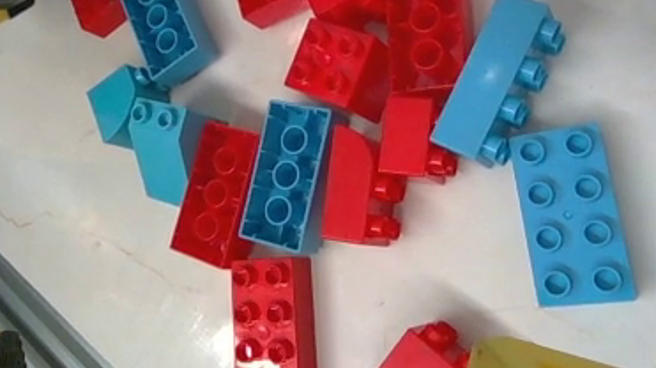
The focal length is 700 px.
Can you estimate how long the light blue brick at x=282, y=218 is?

6.5 cm

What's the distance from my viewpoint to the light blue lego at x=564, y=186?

25.2 cm

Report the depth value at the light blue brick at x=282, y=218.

31.2 cm

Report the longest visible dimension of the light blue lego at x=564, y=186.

6.3 cm

